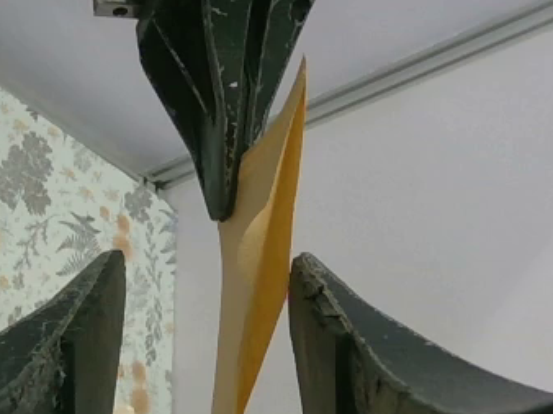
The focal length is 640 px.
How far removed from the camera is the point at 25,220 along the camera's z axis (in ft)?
2.495

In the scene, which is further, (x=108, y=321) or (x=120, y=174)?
(x=120, y=174)

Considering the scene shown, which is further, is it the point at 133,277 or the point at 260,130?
the point at 133,277

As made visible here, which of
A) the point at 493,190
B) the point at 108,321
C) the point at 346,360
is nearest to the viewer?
the point at 346,360

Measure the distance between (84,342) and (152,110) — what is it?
88.4 cm

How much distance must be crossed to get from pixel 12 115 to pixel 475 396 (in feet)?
2.693

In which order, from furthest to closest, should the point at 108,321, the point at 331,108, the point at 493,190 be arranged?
the point at 331,108 > the point at 493,190 > the point at 108,321

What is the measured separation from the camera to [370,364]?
8.6 cm

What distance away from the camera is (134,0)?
24.7 centimetres

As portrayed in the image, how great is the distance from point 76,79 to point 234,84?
2.356 feet

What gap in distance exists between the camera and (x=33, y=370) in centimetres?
8.0

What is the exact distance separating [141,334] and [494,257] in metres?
0.471

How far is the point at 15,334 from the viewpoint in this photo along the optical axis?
0.308 feet

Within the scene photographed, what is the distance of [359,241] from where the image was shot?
2.818 ft

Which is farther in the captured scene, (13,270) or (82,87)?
(82,87)

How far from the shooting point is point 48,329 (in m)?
0.096

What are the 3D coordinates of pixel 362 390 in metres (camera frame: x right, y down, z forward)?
(0.010, 0.022, 0.080)

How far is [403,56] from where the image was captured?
0.911 m

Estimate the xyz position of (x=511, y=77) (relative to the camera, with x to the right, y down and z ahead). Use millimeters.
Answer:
(300, -167, 850)

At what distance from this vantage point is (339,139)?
946 mm

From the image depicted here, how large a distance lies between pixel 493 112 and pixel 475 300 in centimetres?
24.9

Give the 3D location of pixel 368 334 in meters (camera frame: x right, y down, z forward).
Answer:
(0.013, 0.019, 0.097)

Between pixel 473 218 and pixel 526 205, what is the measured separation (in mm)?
60
